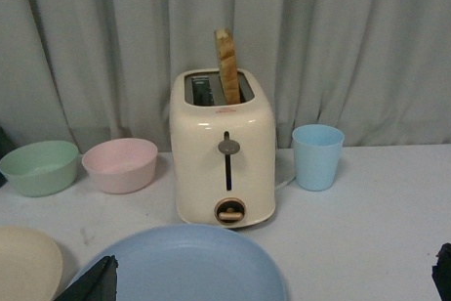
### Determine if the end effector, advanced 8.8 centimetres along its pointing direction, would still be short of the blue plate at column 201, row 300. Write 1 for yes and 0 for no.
1

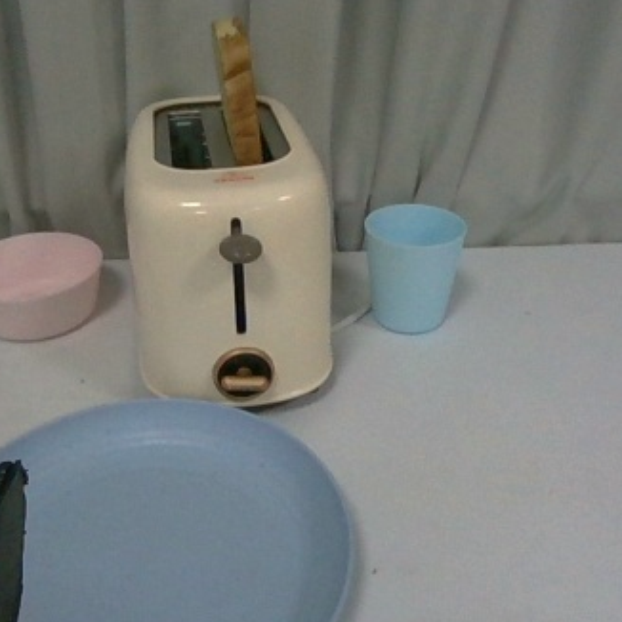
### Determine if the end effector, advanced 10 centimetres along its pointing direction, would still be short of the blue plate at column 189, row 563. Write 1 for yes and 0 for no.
1

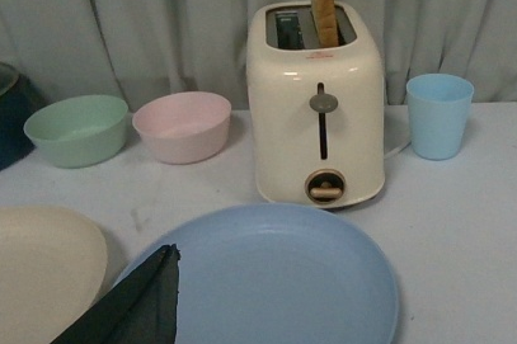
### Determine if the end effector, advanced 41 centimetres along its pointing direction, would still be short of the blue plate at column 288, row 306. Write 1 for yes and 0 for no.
0

